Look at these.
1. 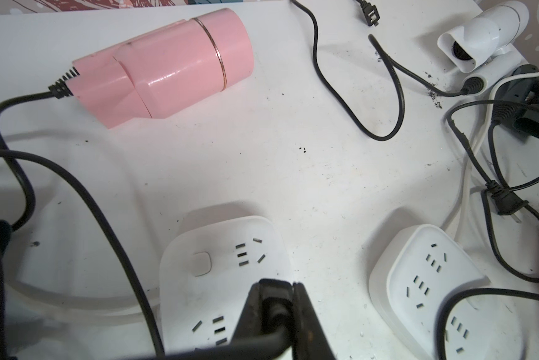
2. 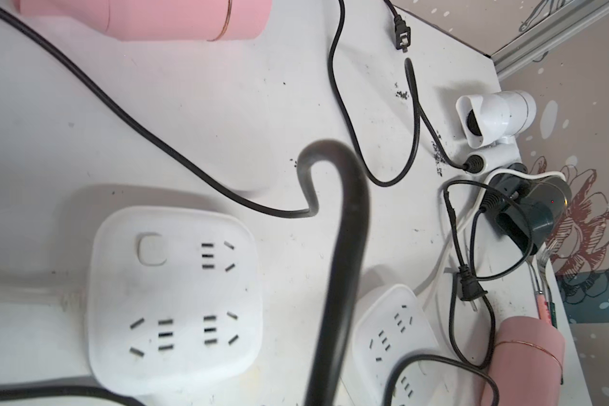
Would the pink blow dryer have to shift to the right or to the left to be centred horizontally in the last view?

Right.

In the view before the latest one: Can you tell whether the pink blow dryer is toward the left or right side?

Left.

